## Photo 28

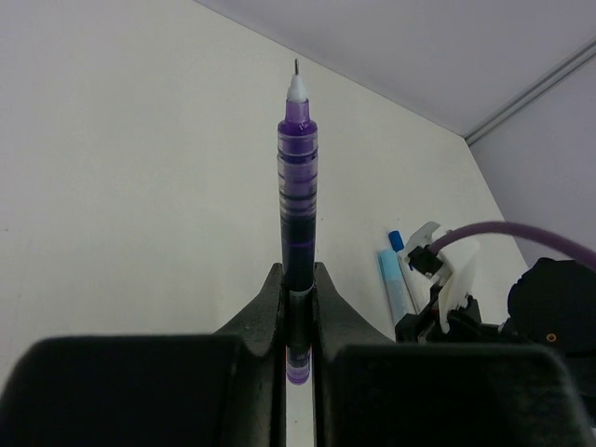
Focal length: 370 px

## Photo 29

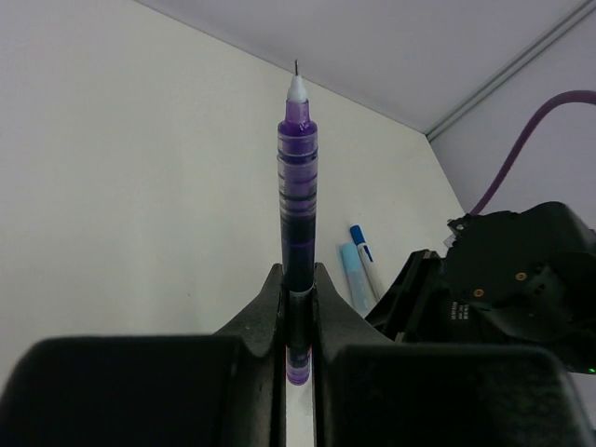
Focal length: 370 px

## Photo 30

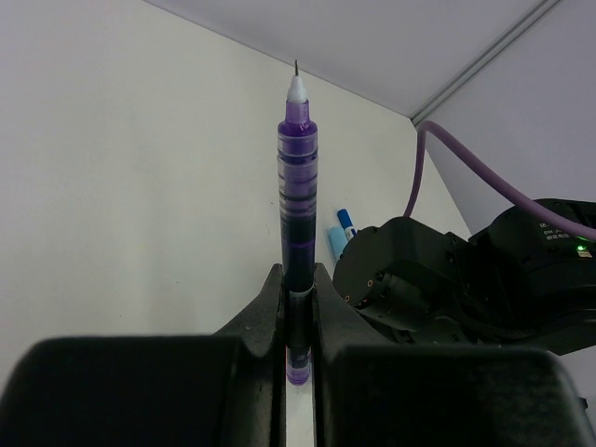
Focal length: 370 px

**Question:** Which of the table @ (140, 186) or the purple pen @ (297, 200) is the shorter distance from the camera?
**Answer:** the purple pen

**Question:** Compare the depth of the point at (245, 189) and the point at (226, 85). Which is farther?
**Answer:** the point at (226, 85)

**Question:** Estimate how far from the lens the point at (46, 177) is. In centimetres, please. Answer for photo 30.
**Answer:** 33.3 cm

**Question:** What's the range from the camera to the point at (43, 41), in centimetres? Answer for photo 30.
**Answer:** 41.0 cm

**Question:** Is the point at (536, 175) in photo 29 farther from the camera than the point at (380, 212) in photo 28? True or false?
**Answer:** true

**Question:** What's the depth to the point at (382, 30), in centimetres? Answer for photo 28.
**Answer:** 68.6 cm

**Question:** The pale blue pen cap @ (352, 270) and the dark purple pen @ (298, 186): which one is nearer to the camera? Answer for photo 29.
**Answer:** the dark purple pen

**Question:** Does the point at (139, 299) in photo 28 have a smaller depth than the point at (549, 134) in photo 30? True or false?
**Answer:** true

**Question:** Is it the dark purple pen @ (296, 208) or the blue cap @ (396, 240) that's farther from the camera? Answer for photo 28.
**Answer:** the blue cap

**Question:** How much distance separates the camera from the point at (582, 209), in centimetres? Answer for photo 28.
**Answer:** 76.5 cm

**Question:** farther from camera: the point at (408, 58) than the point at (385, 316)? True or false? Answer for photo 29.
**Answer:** true

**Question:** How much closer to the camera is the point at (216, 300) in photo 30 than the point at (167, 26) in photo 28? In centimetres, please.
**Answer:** 11.1 cm

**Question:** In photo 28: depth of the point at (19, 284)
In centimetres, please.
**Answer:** 25.1 cm

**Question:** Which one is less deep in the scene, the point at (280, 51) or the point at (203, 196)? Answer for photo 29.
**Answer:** the point at (203, 196)

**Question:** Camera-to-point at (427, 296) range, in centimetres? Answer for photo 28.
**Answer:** 51.4 cm

